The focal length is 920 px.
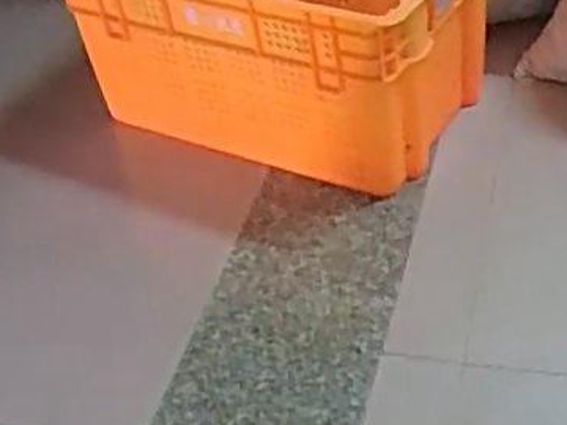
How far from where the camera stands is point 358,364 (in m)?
1.15

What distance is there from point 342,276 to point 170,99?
0.45m

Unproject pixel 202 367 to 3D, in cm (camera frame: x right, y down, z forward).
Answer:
(-10.1, 19.6, 119.2)

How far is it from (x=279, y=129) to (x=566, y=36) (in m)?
0.50

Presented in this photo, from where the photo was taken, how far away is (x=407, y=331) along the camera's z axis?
3.859 feet

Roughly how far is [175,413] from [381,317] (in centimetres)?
28.3

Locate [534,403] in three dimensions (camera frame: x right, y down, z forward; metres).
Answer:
(0.297, 0.228, 1.074)

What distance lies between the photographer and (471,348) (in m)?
1.13

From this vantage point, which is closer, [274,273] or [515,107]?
[274,273]

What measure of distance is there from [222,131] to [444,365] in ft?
1.83

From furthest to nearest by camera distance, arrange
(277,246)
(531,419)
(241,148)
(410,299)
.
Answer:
(241,148)
(277,246)
(410,299)
(531,419)

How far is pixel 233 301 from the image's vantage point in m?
1.28

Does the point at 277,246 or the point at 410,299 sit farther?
the point at 277,246

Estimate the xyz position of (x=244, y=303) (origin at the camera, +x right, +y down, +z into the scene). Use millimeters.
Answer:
(-52, 123, 1280)

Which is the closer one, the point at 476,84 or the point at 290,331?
the point at 290,331

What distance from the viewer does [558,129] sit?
149.7cm

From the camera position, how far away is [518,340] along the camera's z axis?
1.14 metres

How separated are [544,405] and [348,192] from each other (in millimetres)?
465

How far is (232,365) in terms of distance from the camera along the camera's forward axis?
3.909 feet

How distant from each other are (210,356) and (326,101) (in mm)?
391

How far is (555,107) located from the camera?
151.1 centimetres

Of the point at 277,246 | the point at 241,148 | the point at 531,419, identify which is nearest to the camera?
the point at 531,419

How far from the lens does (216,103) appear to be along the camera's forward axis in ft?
4.75
